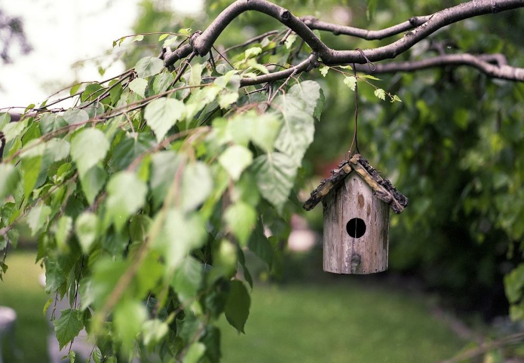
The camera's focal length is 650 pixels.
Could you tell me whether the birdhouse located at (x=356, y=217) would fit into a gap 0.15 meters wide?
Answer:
Yes
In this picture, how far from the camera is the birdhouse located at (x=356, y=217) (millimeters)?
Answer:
803
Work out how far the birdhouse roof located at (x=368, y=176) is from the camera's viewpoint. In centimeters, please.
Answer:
78.4
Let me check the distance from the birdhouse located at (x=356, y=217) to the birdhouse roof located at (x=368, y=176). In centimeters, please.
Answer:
5.5
